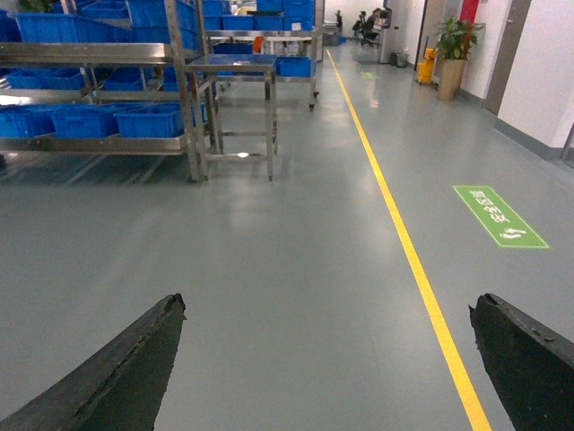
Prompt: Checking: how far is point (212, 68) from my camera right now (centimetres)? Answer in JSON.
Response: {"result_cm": 217.7}

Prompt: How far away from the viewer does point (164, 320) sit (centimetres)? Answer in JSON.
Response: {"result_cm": 8.5}

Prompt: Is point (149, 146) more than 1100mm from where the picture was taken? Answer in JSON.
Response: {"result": true}

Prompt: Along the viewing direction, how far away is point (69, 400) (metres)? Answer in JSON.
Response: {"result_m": 0.062}

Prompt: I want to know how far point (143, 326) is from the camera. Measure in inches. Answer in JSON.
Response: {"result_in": 3.2}

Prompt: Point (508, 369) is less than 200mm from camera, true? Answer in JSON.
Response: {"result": true}

